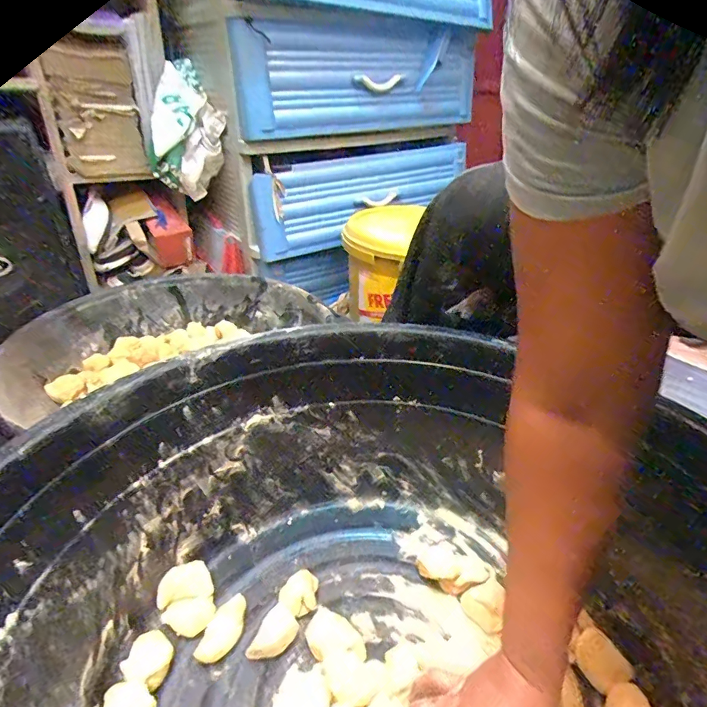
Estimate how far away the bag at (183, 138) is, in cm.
87.5
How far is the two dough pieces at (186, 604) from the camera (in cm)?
52.0
